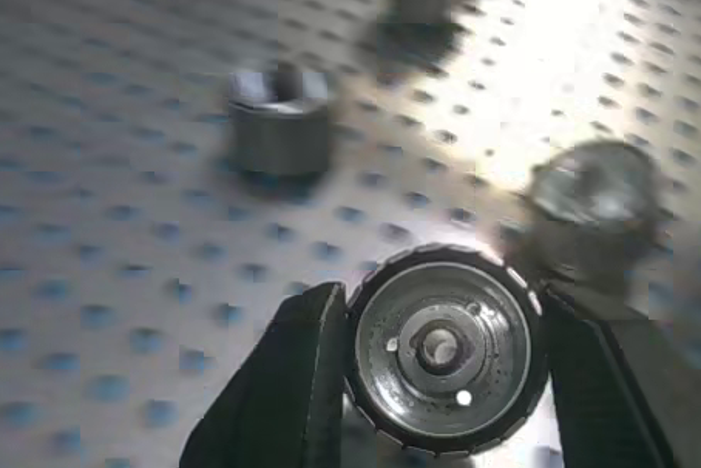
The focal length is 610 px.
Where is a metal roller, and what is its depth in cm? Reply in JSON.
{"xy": [447, 376], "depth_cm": 10.8}
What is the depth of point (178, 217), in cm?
17.5
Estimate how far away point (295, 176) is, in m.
0.189
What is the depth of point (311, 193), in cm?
18.5
